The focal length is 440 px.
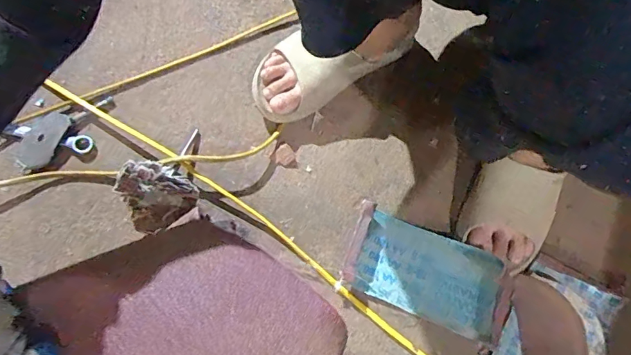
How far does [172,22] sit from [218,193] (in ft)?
0.818

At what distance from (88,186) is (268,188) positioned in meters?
0.211

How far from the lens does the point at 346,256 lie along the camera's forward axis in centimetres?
48.6

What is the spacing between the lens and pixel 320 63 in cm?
52.8

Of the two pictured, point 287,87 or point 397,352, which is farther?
point 287,87

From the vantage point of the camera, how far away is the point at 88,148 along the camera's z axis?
0.531 meters

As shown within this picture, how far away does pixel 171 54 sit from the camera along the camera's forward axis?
1.918 ft

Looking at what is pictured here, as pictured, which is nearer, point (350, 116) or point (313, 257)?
point (313, 257)

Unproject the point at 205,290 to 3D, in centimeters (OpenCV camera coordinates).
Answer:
(-6.9, 7.1, 27.8)

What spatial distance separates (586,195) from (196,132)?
0.482 metres

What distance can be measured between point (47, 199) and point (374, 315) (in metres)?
0.398

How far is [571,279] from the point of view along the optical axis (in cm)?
50.9

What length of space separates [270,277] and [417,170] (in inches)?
12.11

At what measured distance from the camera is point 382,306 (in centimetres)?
49.0

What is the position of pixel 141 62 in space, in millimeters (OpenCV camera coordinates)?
(-226, -149, 576)

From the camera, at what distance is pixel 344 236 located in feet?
1.675

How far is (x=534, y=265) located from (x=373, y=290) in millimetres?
189

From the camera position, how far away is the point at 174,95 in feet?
1.844

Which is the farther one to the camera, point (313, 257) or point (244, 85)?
point (244, 85)

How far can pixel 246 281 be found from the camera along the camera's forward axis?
0.287 meters

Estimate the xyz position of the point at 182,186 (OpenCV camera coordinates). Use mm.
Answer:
(-141, 10, 473)
